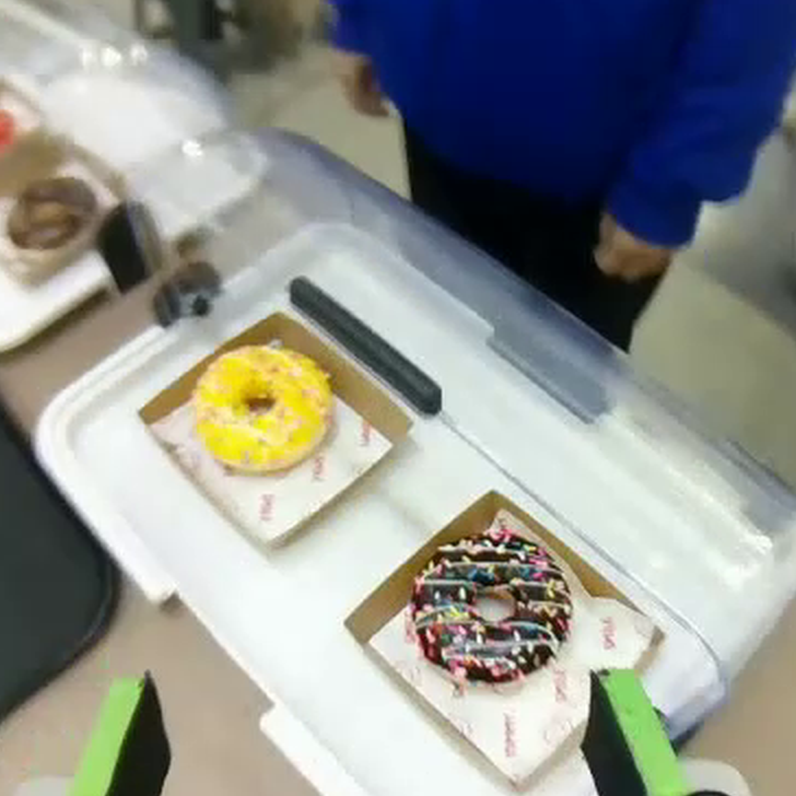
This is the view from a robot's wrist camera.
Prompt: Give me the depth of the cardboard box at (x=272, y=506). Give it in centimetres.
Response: 50.7cm

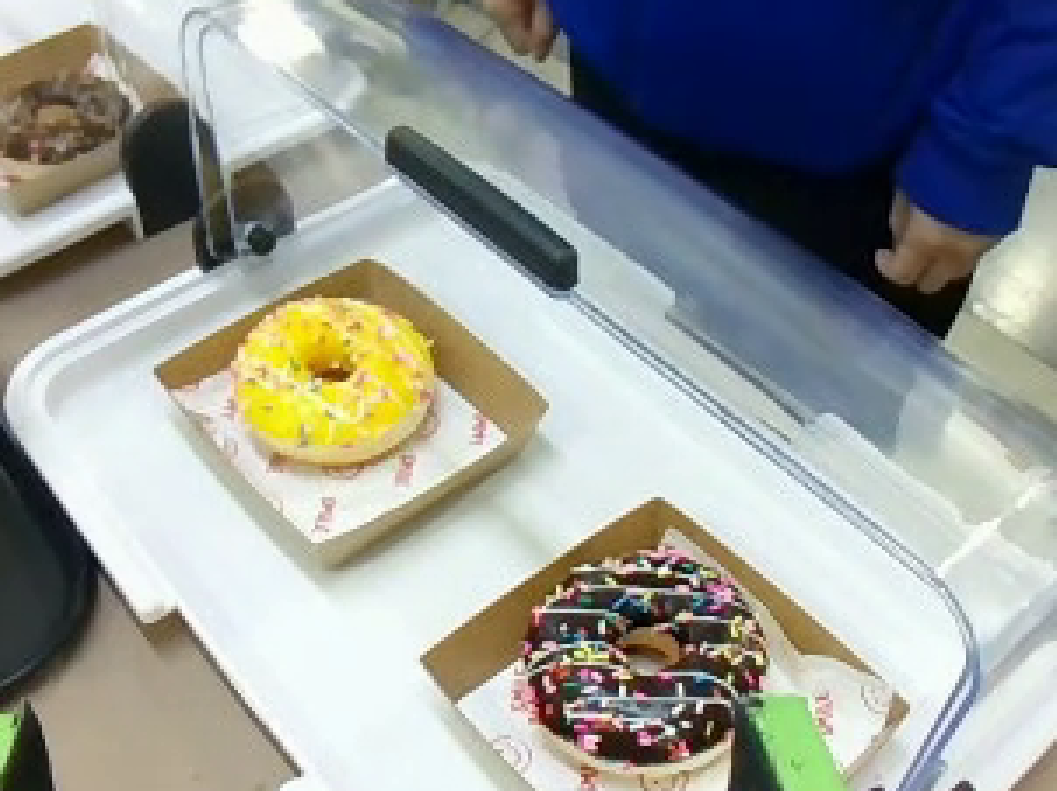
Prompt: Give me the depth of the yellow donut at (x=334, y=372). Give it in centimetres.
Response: 59.6cm

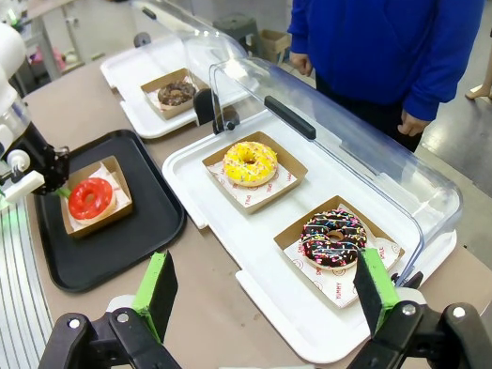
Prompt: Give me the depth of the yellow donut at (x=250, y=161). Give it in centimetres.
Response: 59.6cm

